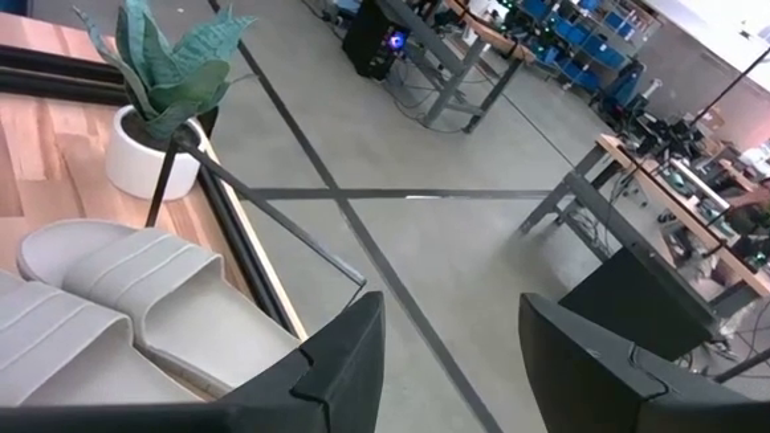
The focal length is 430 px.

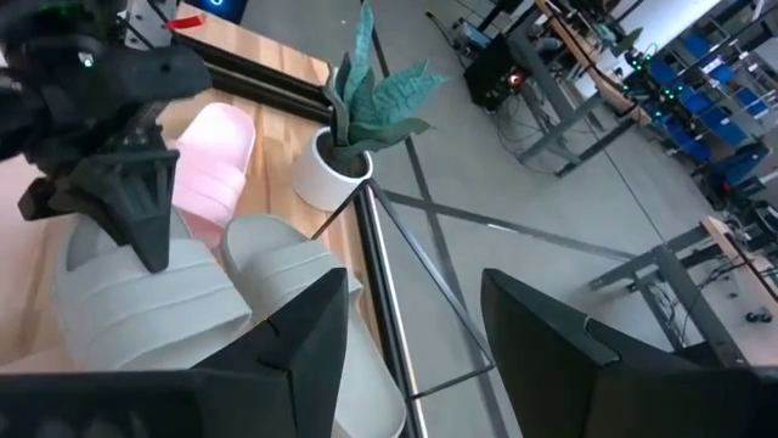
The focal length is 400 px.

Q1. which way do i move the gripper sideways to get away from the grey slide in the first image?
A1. right

